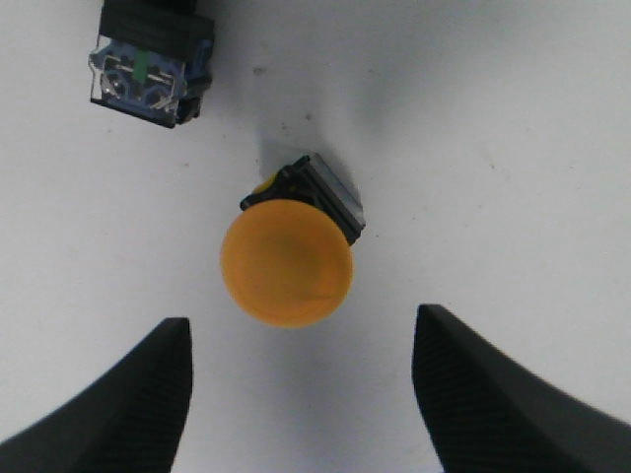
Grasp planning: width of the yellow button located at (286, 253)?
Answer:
Roughly 3.8 cm.
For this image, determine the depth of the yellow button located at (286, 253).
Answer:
Roughly 13.7 cm.
